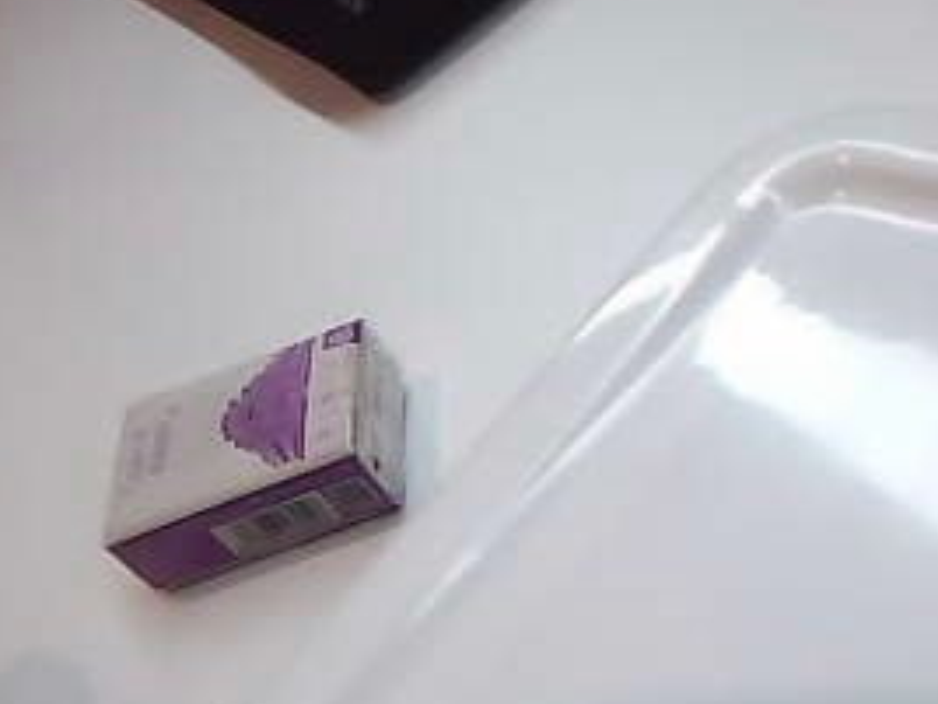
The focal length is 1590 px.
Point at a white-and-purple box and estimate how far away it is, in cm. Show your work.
Position in the image: (274, 453)
Edge pixels: (110, 514), (405, 403)
Span in pixels = sqrt((405 - 110)**2 + (514 - 403)**2) = 315 px
True span ~ 8.1 cm
Depth = focal length * true span / span in pixels = 1590 * 8.1 / 315 = 40.9 cm
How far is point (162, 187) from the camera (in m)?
0.571
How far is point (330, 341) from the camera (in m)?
0.421
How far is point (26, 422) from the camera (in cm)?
50.9
